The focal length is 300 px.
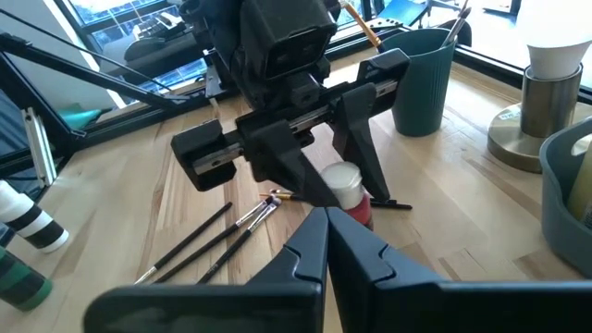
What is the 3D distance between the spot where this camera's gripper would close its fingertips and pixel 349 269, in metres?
0.037

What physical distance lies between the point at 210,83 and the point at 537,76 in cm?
55.7

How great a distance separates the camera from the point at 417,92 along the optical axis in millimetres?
323

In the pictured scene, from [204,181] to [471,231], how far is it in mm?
219

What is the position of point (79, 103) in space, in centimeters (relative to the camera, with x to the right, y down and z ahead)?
(-237.4, -67.2, 314.9)

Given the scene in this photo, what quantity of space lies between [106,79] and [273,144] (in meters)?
0.525

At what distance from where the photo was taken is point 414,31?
34.6cm

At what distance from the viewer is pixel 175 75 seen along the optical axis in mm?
899

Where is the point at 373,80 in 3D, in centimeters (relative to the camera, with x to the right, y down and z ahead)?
(5.3, -6.5, 22.5)

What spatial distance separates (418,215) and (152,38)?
0.924m

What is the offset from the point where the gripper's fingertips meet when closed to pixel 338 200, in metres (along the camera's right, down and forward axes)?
(0.013, 0.003, 0.085)

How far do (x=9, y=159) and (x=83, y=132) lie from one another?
6.92 inches

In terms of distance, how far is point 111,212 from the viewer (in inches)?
16.09

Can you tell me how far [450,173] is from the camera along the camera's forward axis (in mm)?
307

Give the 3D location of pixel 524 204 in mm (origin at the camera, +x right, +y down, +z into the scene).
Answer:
(193, 33, 257)

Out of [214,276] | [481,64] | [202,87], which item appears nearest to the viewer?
[214,276]

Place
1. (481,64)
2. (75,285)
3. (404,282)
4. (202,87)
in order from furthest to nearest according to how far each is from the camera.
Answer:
(202,87), (481,64), (75,285), (404,282)

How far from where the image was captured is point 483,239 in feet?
0.797

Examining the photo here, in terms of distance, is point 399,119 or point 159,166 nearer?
point 399,119

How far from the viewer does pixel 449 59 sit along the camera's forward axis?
30.6 cm

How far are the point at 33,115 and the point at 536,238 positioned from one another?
757 millimetres

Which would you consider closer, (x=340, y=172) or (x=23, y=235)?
(x=340, y=172)

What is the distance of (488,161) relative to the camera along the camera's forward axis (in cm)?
30.6

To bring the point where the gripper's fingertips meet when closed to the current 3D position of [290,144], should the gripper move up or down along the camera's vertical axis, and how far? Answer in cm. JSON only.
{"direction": "up", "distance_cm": 3.2}

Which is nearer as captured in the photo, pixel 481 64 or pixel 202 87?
pixel 481 64

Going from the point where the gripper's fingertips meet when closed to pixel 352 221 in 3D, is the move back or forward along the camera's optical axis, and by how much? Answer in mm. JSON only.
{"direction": "back", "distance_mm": 19}

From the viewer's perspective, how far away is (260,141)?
189 millimetres
